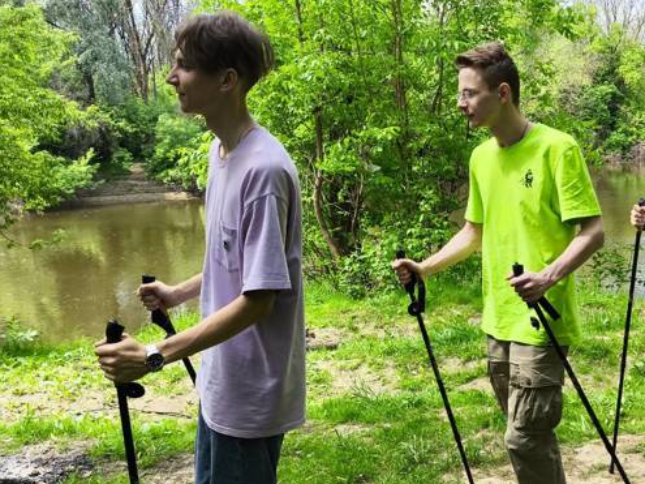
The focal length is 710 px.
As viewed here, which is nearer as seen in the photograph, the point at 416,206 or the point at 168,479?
the point at 168,479

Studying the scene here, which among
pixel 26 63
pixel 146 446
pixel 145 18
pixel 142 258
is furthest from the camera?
pixel 145 18

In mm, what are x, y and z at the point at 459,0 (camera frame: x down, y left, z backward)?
(-2993, -1679, -8656)

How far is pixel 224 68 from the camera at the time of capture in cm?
207

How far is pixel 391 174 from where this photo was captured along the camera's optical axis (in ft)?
31.2

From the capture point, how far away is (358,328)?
793 centimetres

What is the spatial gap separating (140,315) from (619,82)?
11.8 meters

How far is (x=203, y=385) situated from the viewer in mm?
2181

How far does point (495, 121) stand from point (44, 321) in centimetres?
1075

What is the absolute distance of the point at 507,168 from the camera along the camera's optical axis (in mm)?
2600

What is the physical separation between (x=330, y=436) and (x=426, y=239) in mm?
4567

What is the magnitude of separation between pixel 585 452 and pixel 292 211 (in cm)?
265

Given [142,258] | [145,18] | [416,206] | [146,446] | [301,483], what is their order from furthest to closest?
[145,18] > [142,258] > [416,206] > [146,446] > [301,483]

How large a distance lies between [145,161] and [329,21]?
1806 centimetres

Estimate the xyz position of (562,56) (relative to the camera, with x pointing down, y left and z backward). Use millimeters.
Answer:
(-4545, -5817, -16693)

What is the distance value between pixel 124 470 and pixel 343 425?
4.38ft

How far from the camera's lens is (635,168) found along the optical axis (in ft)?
65.0

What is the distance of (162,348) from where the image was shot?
75.7 inches

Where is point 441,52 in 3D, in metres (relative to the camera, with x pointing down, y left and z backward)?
(-2.22, -1.38, -8.24)

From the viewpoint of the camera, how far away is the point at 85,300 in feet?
43.7

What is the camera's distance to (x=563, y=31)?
869 cm

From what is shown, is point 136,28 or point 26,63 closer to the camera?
point 26,63

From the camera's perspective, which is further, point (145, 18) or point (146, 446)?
point (145, 18)
